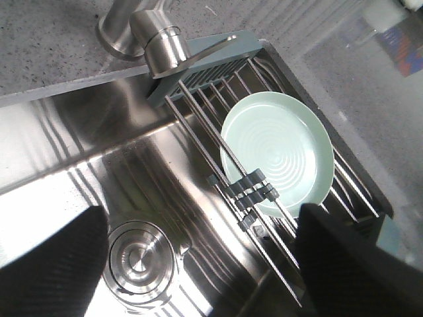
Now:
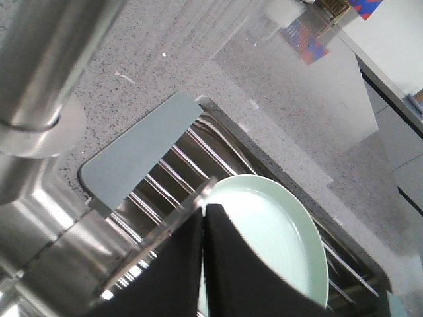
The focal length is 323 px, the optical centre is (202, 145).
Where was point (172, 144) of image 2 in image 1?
[232, 56]
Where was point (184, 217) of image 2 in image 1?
on the gripper
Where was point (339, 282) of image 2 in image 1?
[346, 203]
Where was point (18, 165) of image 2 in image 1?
out of view
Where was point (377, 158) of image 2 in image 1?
out of view
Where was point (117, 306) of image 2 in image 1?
on the gripper
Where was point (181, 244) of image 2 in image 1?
on the gripper
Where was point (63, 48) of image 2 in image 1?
out of view
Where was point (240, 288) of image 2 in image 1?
on the gripper
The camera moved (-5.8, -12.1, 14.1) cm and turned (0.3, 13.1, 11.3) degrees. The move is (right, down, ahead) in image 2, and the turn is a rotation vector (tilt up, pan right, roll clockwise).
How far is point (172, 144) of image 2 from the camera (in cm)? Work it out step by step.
In image 1: (232, 56)
Lens distortion: small
Without the rotation = (232, 56) rotated by (-0.3, -13.1, -11.3) degrees = (140, 60)
Shift in y = 60 - 144 = -84 px
Pixels from centre = 60 - 145 = -85 px
Depth = (focal length * move down - pixels from centre * move ahead) / shift = (323 * (-12.1) - (-85) * 14.1) / (-84) = (-3908.3 - (-1198.5)) / (-84) = -2709.8 / (-84) = 32.3 cm
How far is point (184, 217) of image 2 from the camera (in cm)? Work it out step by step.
In image 1: it moves with the camera, so can't triangulate
Depth by eye: about 10.4 cm
